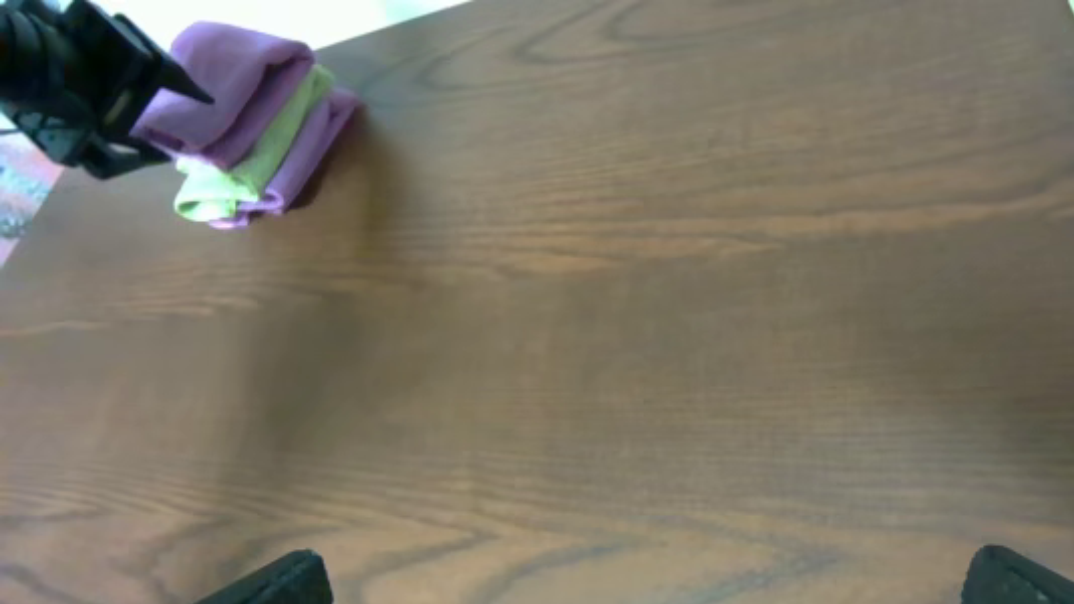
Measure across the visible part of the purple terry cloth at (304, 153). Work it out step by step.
Actual size ≈ 17.0 cm
Endpoints: (239, 226), (356, 97)
Apparent size = √((356 - 239)² + (226 - 97)²) = 174 px
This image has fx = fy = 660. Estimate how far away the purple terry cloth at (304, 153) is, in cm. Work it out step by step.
Depth = focal length · actual size / apparent size = 660 · 17.0 / 174 = 64.5 cm
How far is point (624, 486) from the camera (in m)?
0.36
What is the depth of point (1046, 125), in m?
0.36
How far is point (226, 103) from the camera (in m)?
0.53
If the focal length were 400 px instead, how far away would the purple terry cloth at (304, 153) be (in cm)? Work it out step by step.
Depth = focal length · actual size / apparent size = 400 · 17.0 / 174 = 39.1 cm
